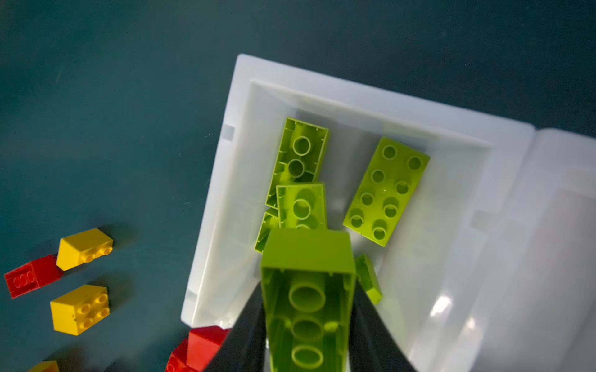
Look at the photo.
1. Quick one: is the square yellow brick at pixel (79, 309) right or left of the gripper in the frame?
left
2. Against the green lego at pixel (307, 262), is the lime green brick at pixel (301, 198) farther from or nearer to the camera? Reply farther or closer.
farther
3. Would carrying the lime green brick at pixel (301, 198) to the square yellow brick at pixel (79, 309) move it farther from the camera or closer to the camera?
farther
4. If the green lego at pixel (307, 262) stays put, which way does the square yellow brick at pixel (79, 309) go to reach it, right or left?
right
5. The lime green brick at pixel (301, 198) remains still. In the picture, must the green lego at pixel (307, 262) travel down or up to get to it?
up
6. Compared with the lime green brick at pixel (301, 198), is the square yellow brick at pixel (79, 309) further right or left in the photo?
left
